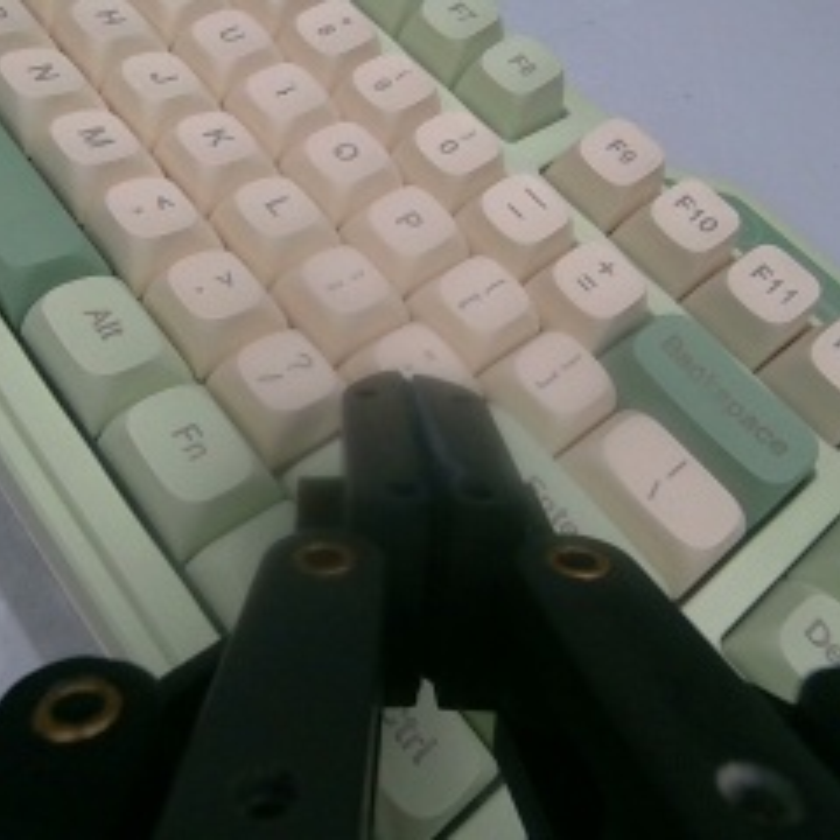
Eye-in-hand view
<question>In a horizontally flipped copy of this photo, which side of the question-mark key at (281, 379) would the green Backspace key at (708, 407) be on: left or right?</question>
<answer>Left</answer>
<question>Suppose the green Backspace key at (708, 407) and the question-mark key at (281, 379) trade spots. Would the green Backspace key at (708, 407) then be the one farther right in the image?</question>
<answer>No</answer>
